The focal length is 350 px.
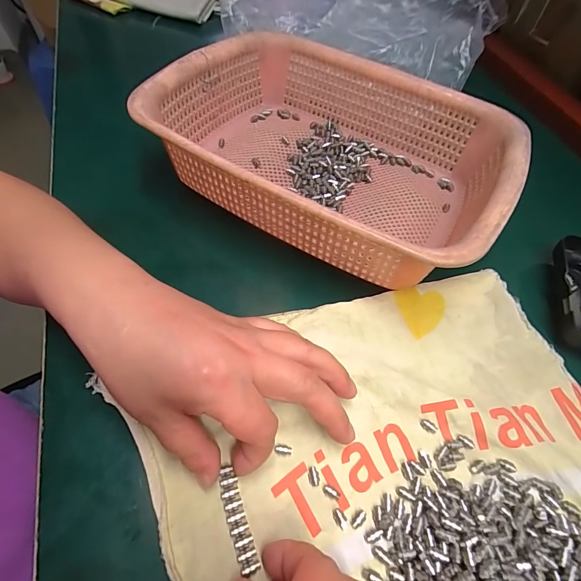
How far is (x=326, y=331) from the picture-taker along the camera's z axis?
251 mm

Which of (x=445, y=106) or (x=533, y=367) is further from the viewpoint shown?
(x=445, y=106)

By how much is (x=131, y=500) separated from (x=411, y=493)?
159 millimetres

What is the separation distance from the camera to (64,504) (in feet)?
0.62

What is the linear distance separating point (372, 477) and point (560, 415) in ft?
0.47

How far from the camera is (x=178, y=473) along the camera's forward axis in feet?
0.66

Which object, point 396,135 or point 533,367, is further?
point 396,135

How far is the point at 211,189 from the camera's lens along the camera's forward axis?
0.936 feet

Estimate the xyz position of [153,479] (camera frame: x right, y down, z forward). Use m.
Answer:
(-0.078, 0.108, 0.197)

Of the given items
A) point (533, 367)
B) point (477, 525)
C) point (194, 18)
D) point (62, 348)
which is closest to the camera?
point (477, 525)

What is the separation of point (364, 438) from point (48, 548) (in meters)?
0.18

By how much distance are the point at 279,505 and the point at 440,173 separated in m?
0.33

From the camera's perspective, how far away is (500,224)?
0.22 meters

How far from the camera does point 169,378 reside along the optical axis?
0.16 m

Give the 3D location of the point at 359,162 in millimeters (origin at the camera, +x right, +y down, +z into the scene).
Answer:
(71, -131, 355)

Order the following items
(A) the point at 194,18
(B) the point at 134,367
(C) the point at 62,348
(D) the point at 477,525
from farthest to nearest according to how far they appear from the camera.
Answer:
1. (A) the point at 194,18
2. (C) the point at 62,348
3. (D) the point at 477,525
4. (B) the point at 134,367

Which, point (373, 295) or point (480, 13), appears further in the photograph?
point (480, 13)

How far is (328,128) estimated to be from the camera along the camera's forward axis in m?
0.39

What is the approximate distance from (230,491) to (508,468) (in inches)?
6.66

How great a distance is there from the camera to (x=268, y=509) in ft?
0.64

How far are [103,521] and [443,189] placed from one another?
378 mm

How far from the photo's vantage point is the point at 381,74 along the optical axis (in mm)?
340

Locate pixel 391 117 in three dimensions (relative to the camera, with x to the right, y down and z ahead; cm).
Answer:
(10.4, -17.8, 35.5)
